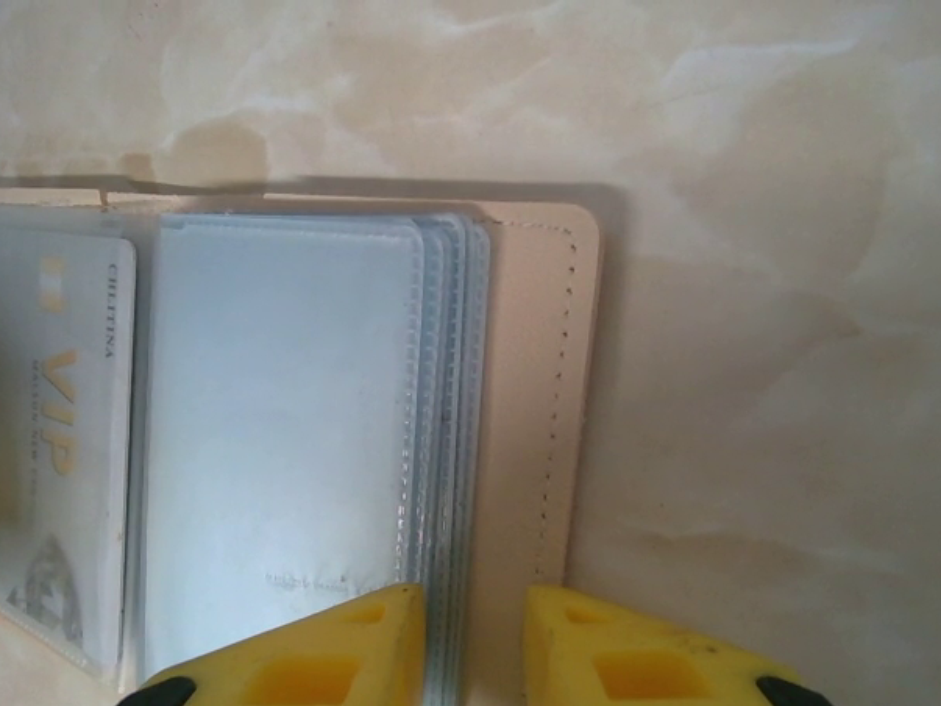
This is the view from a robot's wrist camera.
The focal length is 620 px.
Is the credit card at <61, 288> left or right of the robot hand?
left
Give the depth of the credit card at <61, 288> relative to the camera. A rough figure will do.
123 mm
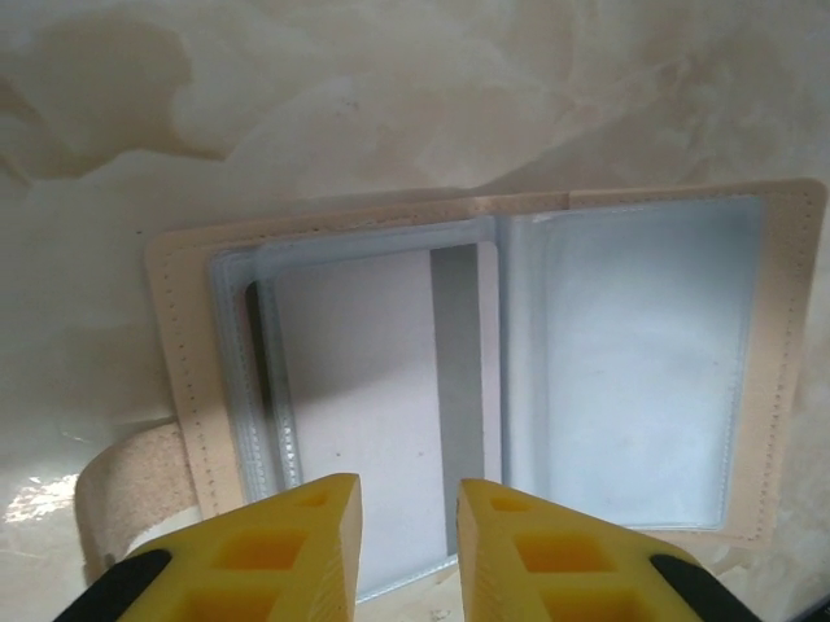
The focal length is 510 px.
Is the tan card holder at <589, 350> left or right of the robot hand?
right
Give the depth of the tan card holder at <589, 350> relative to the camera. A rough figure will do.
132 mm
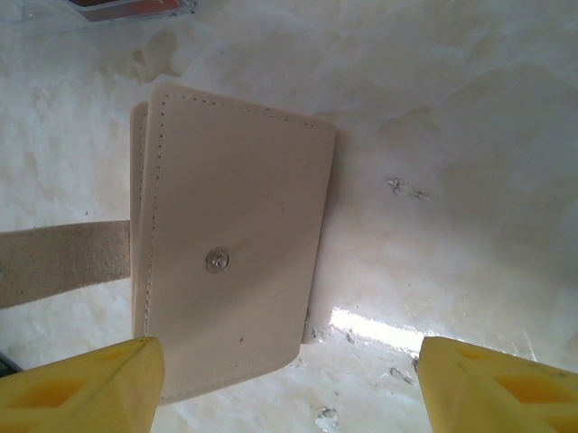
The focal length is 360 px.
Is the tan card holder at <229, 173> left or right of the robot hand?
left
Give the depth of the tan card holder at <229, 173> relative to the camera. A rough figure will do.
115 mm
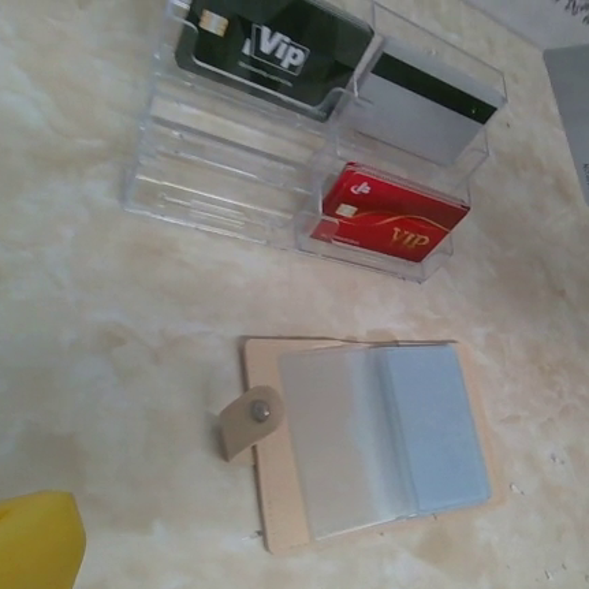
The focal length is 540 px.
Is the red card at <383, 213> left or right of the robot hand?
right
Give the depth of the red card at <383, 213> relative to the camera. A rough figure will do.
319 mm
